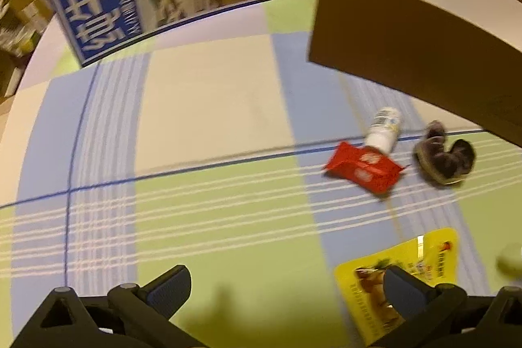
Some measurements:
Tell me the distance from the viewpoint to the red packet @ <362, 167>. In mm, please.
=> 237 millimetres.
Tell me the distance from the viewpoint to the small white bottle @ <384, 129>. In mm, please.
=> 257 millimetres.
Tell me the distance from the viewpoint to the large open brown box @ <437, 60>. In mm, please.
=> 251 millimetres.
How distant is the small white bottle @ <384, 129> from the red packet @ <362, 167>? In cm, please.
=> 5.0 centimetres.
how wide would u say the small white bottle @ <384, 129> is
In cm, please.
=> 2.7 centimetres.
